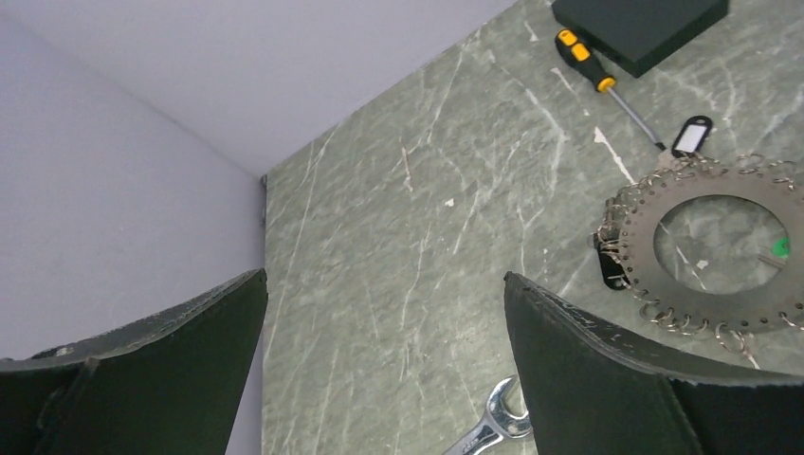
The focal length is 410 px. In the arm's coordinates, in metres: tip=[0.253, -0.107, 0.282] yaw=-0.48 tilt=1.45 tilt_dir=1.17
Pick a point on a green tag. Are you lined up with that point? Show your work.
Green tag: at (782, 245)
Where the gripper would land if lowered straight down: (555, 391)
Error right in the image ≈ 0.186 m
Error up in the image ≈ 0.089 m
Image right, in the arm's axes = (cos(yaw), sin(yaw)) = (cos(-0.48), sin(-0.48)) = (0.887, -0.462)
Image up, in the arm's axes = (-sin(yaw), cos(yaw)) = (0.462, 0.887)
Move = error right × image right + error up × image up = 0.186 × (0.887, -0.462) + 0.089 × (0.462, 0.887) = (0.206, -0.007) m
Goal = tip + move = (0.253, -0.107) + (0.206, -0.007) = (0.459, -0.114) m
Distance to move = √(0.206² + (-0.007)²) = 0.206 m
Lined up (within 0.02 m)? 0.206 ≥ 0.02, so no
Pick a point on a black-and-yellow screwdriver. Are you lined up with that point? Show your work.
Black-and-yellow screwdriver: at (576, 54)
Where the gripper would land if lowered straight down: (555, 391)
Error right in the image ≈ 0.093 m
Error up in the image ≈ 0.345 m
Image right, in the arm's axes = (cos(yaw), sin(yaw)) = (cos(-0.48), sin(-0.48)) = (0.887, -0.462)
Image up, in the arm's axes = (-sin(yaw), cos(yaw)) = (0.462, 0.887)
Move = error right × image right + error up × image up = 0.093 × (0.887, -0.462) + 0.345 × (0.462, 0.887) = (0.242, 0.263) m
Goal = tip + move = (0.253, -0.107) + (0.242, 0.263) = (0.495, 0.156) m
Distance to move = √(0.242² + 0.263²) = 0.357 m
Lined up (within 0.02 m)? 0.357 ≥ 0.02, so no
